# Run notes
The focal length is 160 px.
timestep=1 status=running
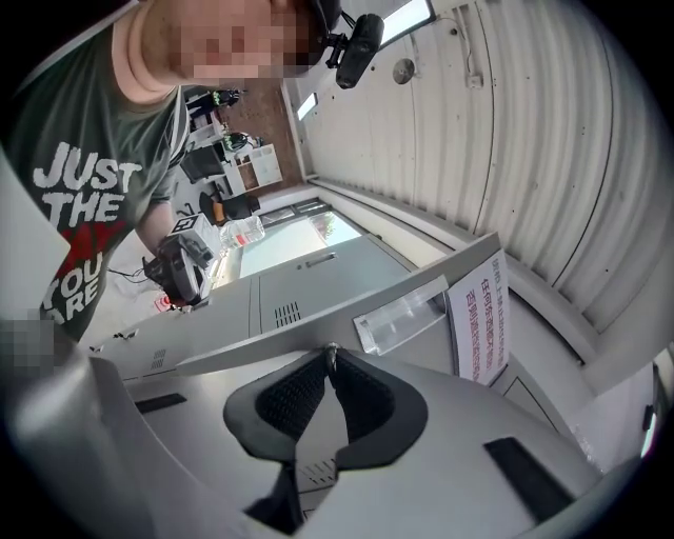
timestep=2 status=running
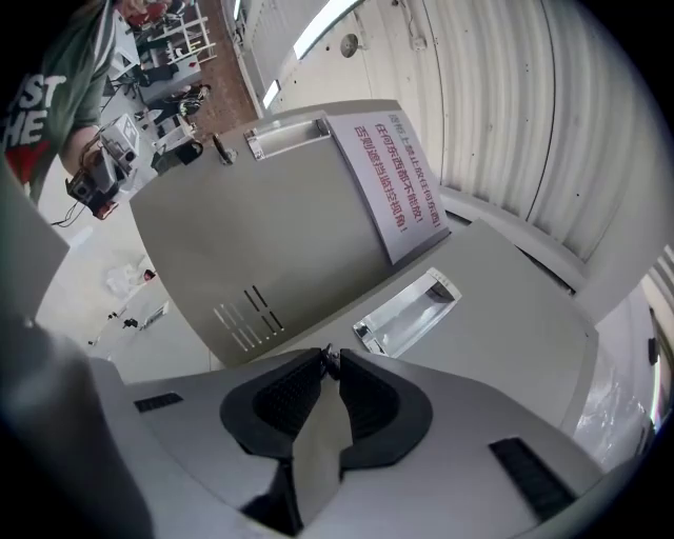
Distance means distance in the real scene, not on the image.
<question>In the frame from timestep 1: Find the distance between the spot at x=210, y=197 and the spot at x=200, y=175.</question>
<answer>0.48 m</answer>
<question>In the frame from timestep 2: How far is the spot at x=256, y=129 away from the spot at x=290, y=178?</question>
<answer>0.07 m</answer>
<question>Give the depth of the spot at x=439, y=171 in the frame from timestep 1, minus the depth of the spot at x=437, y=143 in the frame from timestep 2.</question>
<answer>0.20 m</answer>
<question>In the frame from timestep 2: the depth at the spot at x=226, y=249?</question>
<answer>0.15 m</answer>
